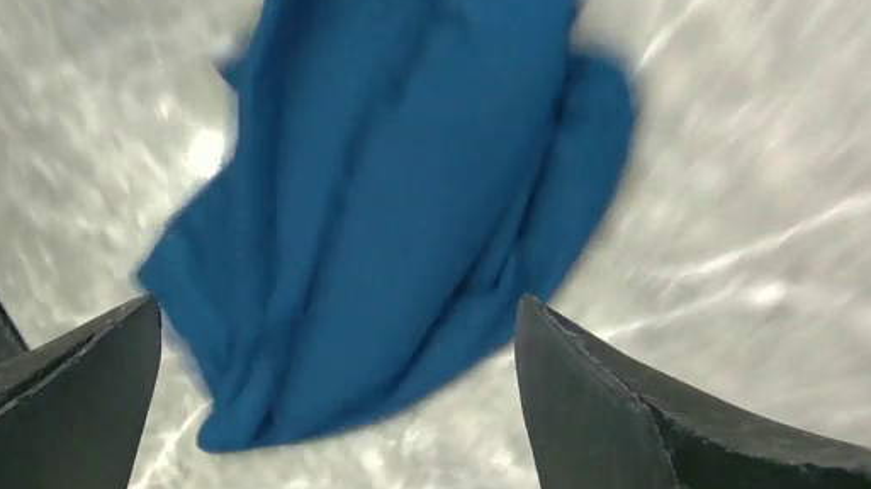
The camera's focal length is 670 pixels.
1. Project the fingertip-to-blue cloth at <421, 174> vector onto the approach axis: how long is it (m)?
0.209 m
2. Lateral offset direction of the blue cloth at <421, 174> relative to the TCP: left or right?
right
